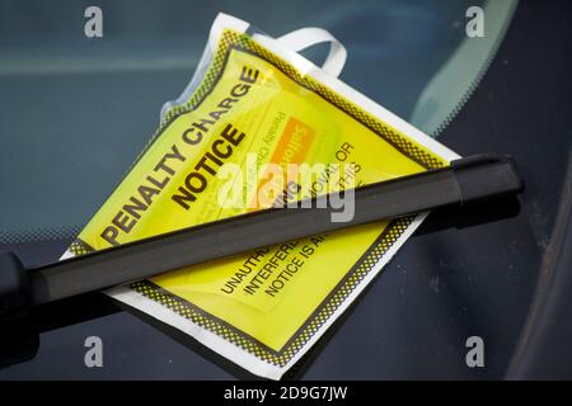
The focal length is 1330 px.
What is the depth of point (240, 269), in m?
0.672
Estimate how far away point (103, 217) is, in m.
0.691
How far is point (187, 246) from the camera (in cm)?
66.9
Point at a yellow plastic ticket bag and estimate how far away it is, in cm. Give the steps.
Location: (279, 132)
Edge pixels: (210, 345), (317, 29)
Span in pixels = √((317 - 210)² + (345 - 29)²) = 334 px
Actual span ≈ 17.5 cm
Depth = focal length · actual span / span in pixels = 1330 · 17.5 / 334 = 69.7 cm
